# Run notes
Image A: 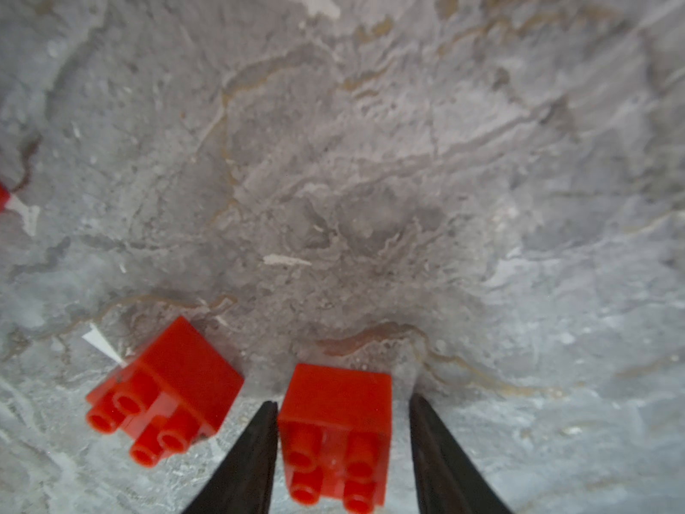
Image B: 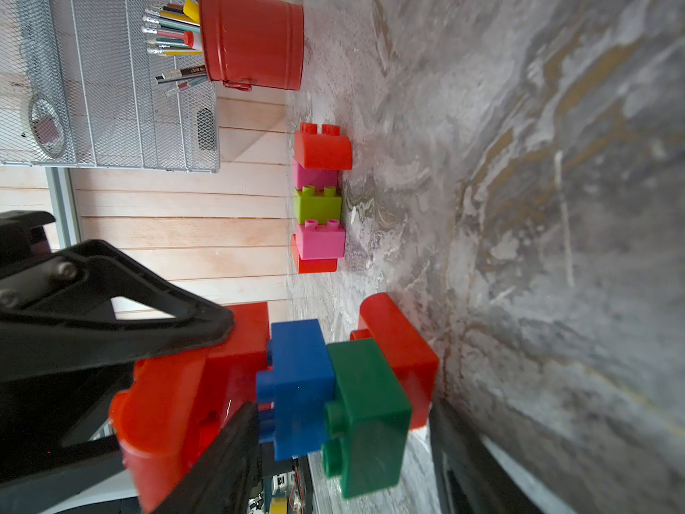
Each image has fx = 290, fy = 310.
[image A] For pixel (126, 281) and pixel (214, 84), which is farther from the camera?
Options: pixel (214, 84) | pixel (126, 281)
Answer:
pixel (126, 281)
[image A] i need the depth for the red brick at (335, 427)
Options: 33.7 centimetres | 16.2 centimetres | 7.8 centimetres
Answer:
7.8 centimetres
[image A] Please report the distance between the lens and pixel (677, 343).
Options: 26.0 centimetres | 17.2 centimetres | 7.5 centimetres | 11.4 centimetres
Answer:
7.5 centimetres
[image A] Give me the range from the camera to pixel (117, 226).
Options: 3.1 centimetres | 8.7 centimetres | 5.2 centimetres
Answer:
8.7 centimetres
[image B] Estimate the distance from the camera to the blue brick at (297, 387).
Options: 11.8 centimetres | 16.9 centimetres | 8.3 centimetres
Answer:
8.3 centimetres
